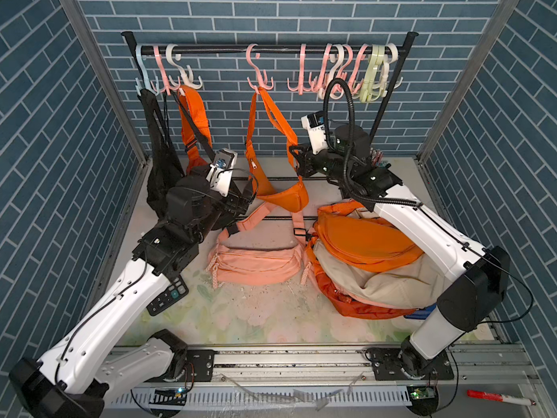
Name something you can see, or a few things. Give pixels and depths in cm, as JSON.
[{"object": "white hook", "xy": [184, 79], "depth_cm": 72.6}, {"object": "white hook right end", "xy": [391, 52], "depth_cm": 65.6}]
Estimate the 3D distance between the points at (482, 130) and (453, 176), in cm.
20.7
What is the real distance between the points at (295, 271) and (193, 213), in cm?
49.0
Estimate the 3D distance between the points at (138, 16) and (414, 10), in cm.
79.1
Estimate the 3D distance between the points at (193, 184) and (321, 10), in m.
0.651
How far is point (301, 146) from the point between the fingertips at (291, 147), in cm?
5.9
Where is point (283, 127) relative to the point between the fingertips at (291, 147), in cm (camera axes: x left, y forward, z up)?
2.1, -3.3, 4.8
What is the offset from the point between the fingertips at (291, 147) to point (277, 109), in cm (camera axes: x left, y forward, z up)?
3.5, -3.5, 9.2
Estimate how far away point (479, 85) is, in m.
0.943
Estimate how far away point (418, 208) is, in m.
0.520
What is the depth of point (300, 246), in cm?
91.9
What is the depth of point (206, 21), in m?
0.854
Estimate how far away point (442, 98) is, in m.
1.068
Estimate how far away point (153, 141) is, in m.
0.754
